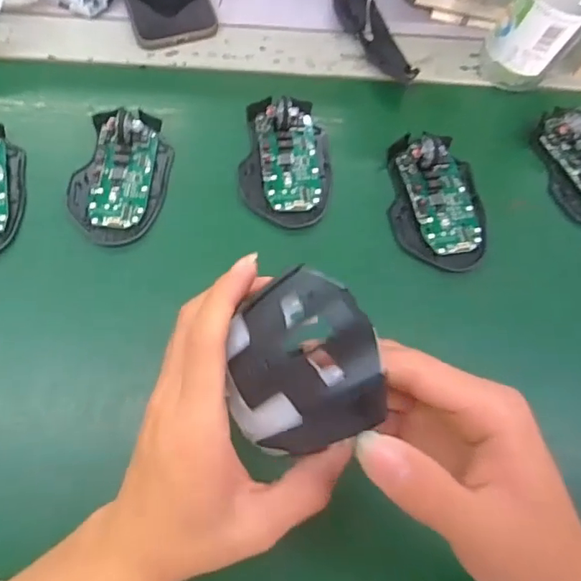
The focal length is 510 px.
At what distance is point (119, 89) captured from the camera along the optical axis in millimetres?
467

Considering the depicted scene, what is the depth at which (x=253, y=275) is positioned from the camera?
0.241 metres

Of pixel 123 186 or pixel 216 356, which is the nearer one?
pixel 216 356

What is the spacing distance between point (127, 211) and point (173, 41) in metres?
0.178

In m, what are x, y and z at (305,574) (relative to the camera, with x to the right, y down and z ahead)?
(0.008, 0.215, 0.418)

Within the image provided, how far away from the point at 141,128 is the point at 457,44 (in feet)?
0.999

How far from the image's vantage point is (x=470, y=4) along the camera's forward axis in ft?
1.580

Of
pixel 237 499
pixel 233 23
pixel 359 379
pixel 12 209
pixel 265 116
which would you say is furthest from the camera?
pixel 233 23

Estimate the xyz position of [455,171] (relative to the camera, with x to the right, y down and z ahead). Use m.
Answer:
(0.132, -0.100, 0.435)

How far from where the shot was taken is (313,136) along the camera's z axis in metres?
0.426

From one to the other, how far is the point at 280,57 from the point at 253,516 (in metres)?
0.379

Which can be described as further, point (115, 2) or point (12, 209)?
point (115, 2)

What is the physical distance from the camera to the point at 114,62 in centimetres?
42.8

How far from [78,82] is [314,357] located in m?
0.387

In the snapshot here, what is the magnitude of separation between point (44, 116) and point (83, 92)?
2.80 inches

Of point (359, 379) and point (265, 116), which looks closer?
point (359, 379)

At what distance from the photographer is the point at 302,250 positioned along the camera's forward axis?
16.47 inches

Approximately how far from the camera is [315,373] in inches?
8.44

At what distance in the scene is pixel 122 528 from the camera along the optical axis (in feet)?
0.794

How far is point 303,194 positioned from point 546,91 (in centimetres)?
26.8

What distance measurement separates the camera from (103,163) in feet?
1.268

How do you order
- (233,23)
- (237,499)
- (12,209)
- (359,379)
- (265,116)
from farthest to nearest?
(233,23) > (265,116) > (12,209) > (237,499) > (359,379)

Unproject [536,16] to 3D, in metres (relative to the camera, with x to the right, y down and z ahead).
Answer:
(0.186, -0.212, 0.404)
